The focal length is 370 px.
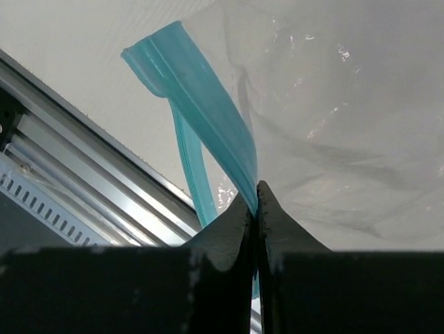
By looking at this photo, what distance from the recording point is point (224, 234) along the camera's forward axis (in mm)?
97

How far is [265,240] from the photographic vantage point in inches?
3.61

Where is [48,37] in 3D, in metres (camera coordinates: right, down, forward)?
(-0.173, -0.130, 0.375)

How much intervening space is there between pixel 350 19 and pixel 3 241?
47.3cm

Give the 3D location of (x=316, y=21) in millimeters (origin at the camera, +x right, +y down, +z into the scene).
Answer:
(74, -114, 278)

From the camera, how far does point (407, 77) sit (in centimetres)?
27.1

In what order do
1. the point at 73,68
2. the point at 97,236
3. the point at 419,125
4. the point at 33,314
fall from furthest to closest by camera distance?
1. the point at 97,236
2. the point at 73,68
3. the point at 419,125
4. the point at 33,314

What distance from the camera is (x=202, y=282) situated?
0.143 ft

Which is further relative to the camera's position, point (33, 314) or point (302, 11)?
point (302, 11)

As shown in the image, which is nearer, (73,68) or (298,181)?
(298,181)

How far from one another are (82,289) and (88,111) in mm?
384

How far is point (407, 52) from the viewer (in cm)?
26.5

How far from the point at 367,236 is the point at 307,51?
0.17 m

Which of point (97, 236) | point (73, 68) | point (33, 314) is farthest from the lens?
point (97, 236)

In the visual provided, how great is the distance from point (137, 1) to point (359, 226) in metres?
0.29

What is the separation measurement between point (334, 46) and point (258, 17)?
6.6 cm

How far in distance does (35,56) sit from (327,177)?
31.5cm

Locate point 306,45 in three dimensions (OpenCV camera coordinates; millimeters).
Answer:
(66, -97, 283)

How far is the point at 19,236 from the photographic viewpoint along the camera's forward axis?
0.47 m

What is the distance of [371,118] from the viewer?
0.29 m

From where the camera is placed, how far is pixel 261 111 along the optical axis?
0.31 m

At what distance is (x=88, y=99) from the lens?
388mm
